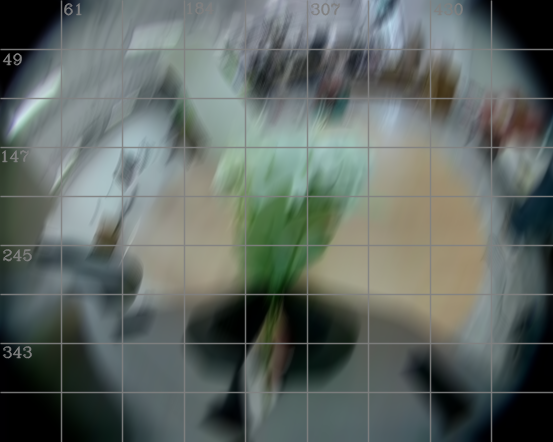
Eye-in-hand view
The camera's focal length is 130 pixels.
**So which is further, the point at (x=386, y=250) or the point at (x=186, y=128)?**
The point at (x=186, y=128)

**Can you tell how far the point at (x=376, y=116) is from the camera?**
About 1027 mm

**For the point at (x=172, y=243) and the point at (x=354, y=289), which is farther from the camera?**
The point at (x=172, y=243)

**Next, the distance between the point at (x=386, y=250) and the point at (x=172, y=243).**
About 376 mm

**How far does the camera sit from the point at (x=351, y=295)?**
About 106 mm

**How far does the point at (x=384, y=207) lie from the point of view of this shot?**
About 138 mm

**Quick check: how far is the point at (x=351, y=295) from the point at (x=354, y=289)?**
About 7 mm

